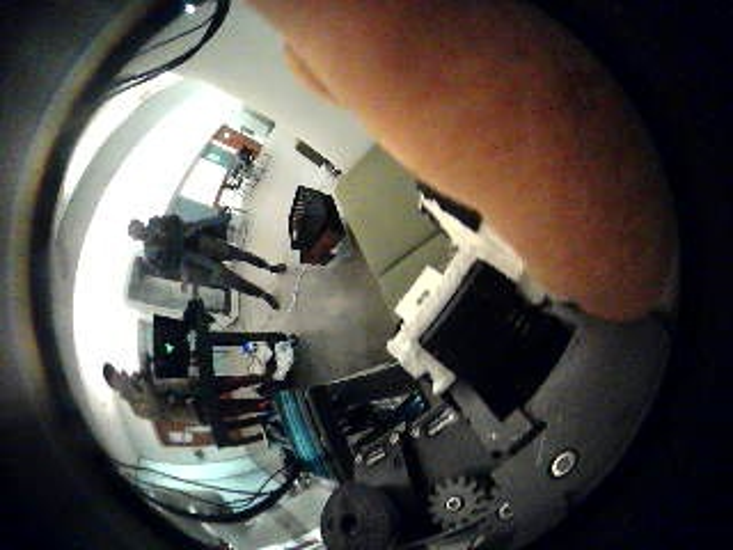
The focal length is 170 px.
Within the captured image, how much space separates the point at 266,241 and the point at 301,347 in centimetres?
187.7

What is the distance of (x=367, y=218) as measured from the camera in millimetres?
680

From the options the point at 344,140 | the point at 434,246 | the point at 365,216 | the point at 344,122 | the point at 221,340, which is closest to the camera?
the point at 434,246

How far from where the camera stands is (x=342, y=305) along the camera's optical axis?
1289 millimetres

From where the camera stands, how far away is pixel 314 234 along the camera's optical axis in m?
1.059

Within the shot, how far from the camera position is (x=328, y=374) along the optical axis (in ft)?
4.022

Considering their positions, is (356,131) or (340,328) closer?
(356,131)

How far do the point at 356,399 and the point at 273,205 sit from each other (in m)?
3.210

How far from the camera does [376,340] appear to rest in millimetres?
1050

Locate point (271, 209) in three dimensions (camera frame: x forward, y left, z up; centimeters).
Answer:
(280.2, 167.9, 111.5)

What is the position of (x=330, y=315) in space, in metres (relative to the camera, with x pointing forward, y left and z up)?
(1.340, 0.260, -0.357)

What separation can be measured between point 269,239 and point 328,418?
2.757 m

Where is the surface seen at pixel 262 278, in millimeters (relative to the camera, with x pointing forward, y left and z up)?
(2313, 1495, -115)

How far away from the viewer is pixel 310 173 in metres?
2.224

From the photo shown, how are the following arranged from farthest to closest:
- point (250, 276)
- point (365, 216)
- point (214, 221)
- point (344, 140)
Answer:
1. point (250, 276)
2. point (214, 221)
3. point (344, 140)
4. point (365, 216)

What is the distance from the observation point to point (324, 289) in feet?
4.757

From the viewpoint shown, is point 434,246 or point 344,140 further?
point 344,140

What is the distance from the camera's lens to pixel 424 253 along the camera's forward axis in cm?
50.8

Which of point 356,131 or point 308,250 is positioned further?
point 308,250

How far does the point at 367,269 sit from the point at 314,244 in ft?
1.324

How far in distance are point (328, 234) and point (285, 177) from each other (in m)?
2.692

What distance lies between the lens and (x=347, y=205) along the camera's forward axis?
30.62 inches

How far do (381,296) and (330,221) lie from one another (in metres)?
0.586
